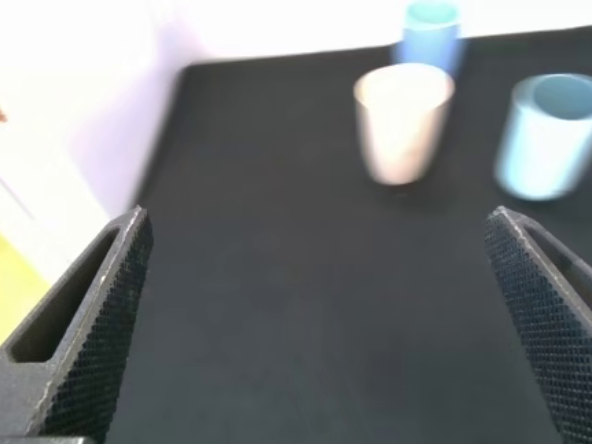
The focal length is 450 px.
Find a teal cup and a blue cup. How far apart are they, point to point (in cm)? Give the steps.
Teal cup: pixel (554, 135), depth ≈ 37.3 cm
Blue cup: pixel (430, 32), depth ≈ 47.9 cm
Gap in the image plane ≈ 15.4 cm
Depth gap = 47.9 − 37.3 = 10.6 cm
Total distance = √(gap in the image plane² + depth gap²) = √(15.4² + 10.6²) = 18.7 cm
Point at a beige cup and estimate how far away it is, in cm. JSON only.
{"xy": [403, 121], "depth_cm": 40.7}
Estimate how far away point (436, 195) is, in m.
0.464
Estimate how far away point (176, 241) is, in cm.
48.2
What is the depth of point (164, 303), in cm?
43.3
